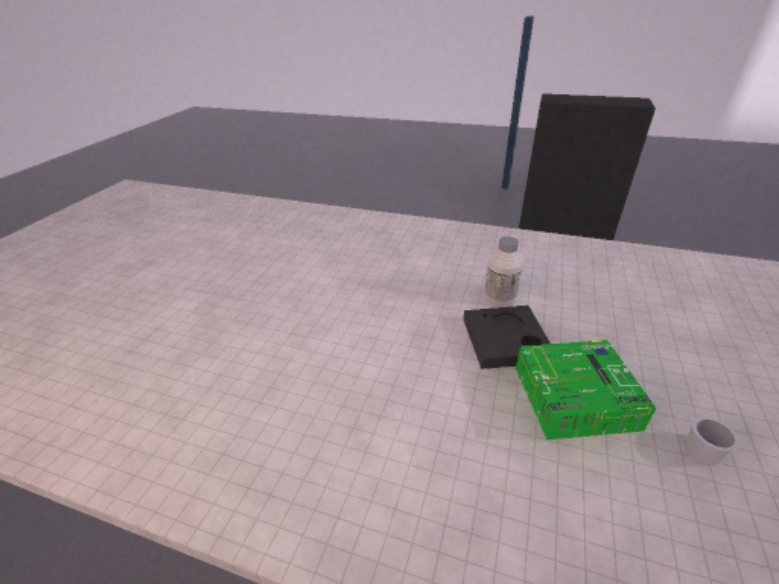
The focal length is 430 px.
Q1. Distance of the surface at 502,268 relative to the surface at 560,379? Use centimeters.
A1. Approx. 20.8 cm

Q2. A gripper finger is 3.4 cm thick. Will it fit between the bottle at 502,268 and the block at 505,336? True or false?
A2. False

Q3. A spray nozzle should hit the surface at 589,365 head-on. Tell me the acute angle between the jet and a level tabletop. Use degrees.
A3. Approx. 90°

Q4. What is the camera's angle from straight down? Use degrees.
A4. Approx. 54°

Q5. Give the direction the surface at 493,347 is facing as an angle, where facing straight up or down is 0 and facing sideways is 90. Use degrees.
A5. Approx. 0°

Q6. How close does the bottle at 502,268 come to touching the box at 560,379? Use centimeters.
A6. Approx. 13.8 cm

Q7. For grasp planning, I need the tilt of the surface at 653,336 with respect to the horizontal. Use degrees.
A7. Approx. 0°

